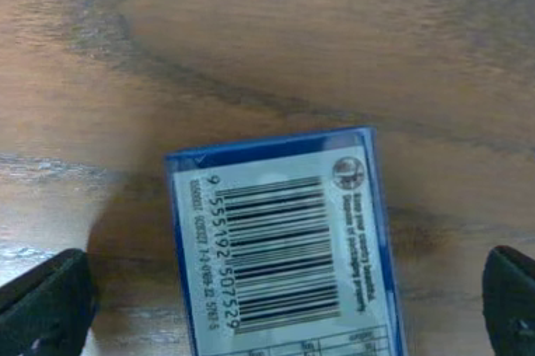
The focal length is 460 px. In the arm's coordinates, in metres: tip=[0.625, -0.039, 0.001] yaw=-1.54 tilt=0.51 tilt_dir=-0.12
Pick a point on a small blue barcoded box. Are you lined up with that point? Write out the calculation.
Small blue barcoded box: at (286, 245)
Spot straight below the gripper: (279, 284)
Gap right in the picture ≈ 0.000 m
Gap up in the picture ≈ 0.011 m
Picture right, in the arm's axes = (cos(yaw), sin(yaw)) = (cos(-1.54), sin(-1.54)) = (0.031, -1.000)
Picture up, in the arm's axes = (-sin(yaw), cos(yaw)) = (1.000, 0.031)
Move = gap right · picture right + gap up · picture up = 0.000 · (0.031, -1.000) + 0.011 · (1.000, 0.031) = (0.011, 0.000) m
New position = tip + move = (0.625, -0.039) + (0.011, 0.000) = (0.636, -0.039) m
Length of the move = √(0.011² + 0.000²) = 0.011 m
Lined up (within 0.02 m)? 0.011 < 0.02, so yes
